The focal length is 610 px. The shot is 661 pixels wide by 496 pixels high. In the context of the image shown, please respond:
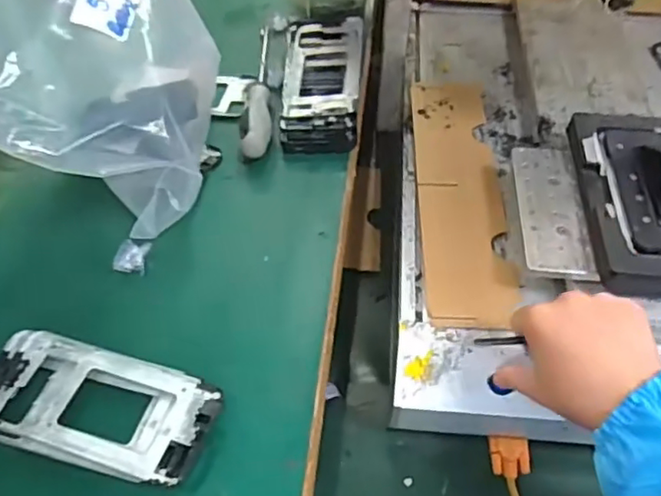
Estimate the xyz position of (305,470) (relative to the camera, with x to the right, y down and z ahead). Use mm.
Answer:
(-16, 148, 392)

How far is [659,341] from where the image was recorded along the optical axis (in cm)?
48.0

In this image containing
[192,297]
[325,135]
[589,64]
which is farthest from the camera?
[589,64]

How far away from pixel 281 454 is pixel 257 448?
16mm

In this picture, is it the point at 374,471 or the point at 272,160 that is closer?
the point at 374,471

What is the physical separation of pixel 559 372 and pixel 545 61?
44.3 centimetres

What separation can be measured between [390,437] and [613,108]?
41.3 centimetres

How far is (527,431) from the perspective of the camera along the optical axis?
1.769 feet

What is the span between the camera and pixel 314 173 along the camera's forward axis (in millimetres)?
578

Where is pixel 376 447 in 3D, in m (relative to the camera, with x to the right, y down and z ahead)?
(0.042, 0.184, 0.546)

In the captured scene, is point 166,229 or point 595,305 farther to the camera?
point 166,229

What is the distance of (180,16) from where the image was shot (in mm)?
563

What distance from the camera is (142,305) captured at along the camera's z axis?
47.9cm

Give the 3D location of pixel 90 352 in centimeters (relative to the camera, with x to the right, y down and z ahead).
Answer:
(-17.3, 7.6, 43.3)

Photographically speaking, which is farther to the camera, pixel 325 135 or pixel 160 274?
pixel 325 135

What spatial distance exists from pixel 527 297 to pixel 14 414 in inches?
16.04

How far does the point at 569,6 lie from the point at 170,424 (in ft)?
2.315

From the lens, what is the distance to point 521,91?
2.355ft

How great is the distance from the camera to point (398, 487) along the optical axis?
0.524 metres

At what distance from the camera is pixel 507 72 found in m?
0.745

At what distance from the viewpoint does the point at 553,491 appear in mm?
519

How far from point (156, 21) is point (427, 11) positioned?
0.432m

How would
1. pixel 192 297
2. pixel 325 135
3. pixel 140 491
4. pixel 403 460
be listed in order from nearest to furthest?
pixel 140 491
pixel 192 297
pixel 403 460
pixel 325 135
